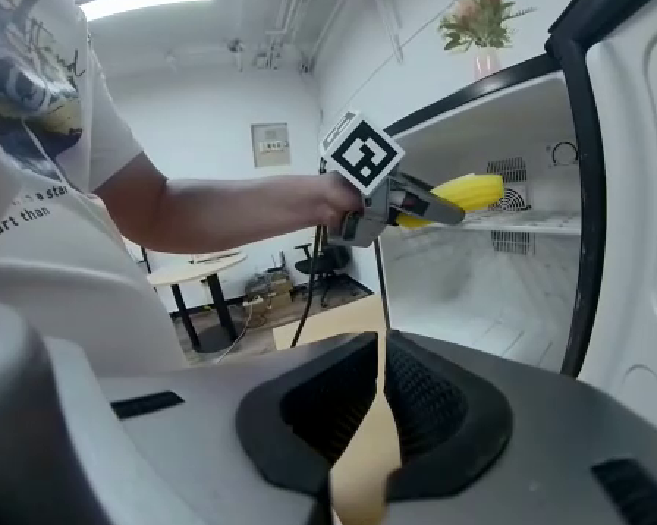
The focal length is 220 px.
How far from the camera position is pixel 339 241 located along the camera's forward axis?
30.4 cm

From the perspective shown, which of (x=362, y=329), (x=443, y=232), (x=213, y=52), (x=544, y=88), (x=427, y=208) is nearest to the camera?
(x=544, y=88)

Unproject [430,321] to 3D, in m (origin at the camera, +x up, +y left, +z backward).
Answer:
(-0.150, -0.236, -0.494)

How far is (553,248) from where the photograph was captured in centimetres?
27.4

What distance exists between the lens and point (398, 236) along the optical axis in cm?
47.2

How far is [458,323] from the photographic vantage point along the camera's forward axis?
45.6 cm

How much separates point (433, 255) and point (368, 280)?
77.49 inches

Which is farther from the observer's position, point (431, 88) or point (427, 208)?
point (431, 88)

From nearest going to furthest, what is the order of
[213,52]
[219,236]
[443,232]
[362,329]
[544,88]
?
1. [544,88]
2. [219,236]
3. [443,232]
4. [362,329]
5. [213,52]

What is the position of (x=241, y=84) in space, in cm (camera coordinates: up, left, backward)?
(217.0, 124.5, -228.4)

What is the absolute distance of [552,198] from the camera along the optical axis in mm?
251

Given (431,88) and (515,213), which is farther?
(431,88)

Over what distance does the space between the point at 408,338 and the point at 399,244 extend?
1.321 ft

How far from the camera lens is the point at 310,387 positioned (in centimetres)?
7.5

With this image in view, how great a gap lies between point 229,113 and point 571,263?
128.62 inches

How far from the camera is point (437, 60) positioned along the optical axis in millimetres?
816

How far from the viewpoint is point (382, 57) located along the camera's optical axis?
1.22 m

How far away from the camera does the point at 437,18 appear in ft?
2.23

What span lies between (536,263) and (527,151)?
0.727 ft

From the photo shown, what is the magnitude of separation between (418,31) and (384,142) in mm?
1498

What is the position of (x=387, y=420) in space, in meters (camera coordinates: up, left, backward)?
(-0.279, -0.088, -0.349)

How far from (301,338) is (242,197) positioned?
495 millimetres
